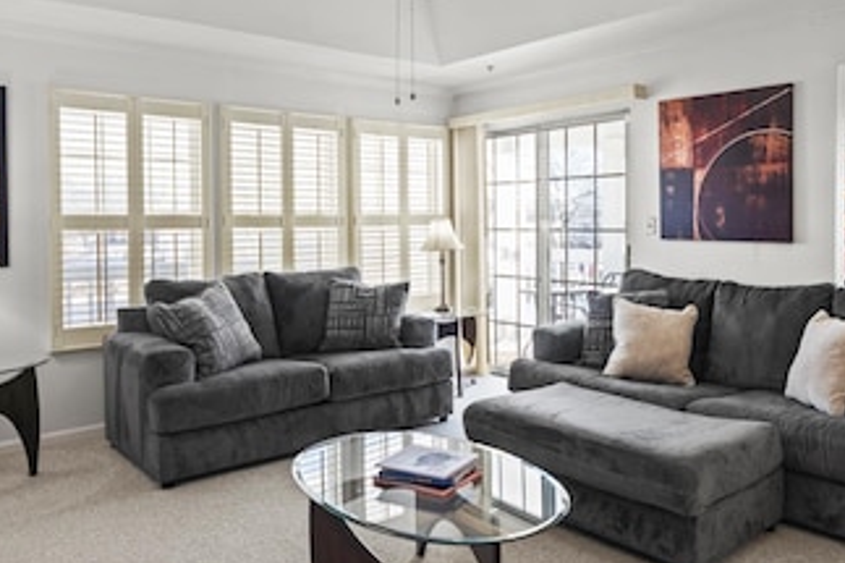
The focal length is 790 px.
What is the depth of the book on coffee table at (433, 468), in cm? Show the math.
Edge pixels: (379, 465), (479, 471)
Physical span ≈ 34.2 cm
Span in the image = √((479 - 379)² + (471 - 465)²) = 100 px
Depth = focal length × physical span / span in the image = 790 × 34.2 / 100 = 270.2 cm
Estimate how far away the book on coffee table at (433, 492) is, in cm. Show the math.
Edge pixels: (373, 486), (481, 480)
Physical span ≈ 36.2 cm
Span in the image = √((481 - 373)² + (486 - 480)²) = 108 px
Depth = focal length × physical span / span in the image = 790 × 36.2 / 108 = 264.8 cm
